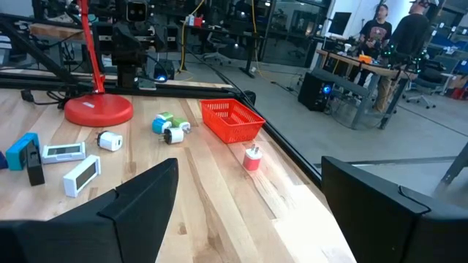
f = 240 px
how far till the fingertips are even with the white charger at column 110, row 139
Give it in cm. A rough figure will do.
around 32 cm
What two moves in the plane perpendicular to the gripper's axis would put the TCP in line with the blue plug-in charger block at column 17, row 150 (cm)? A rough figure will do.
34 cm to the left, 10 cm down
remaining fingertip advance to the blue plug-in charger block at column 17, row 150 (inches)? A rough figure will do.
around 9 in
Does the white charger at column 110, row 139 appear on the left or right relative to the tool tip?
left
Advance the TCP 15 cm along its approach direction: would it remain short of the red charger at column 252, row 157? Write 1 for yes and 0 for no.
1
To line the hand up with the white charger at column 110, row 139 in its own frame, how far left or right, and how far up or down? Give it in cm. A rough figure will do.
24 cm to the left, 12 cm down
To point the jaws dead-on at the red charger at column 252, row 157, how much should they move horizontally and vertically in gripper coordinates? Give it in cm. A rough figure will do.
3 cm to the right, 16 cm down
